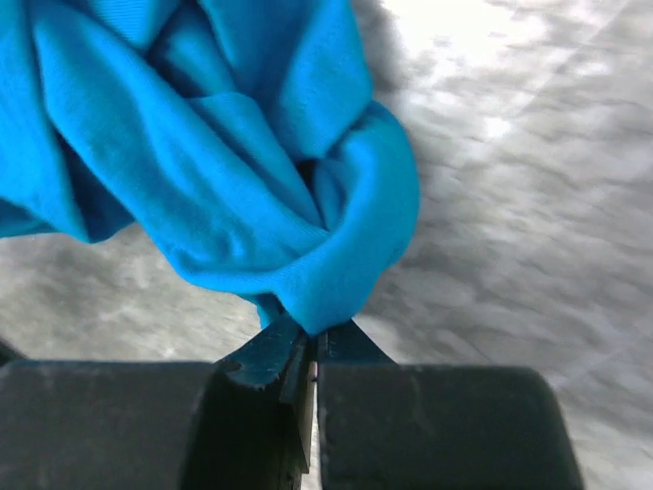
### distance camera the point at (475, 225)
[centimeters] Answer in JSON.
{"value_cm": 12.9}

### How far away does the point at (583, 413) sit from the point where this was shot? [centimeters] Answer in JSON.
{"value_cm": 13.5}

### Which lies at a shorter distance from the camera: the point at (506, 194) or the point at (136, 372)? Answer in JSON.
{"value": "point at (136, 372)"}

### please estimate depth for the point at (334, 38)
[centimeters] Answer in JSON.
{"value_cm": 11.4}

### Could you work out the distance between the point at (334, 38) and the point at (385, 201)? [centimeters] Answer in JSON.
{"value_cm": 4.9}

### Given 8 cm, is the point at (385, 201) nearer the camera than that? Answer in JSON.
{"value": false}

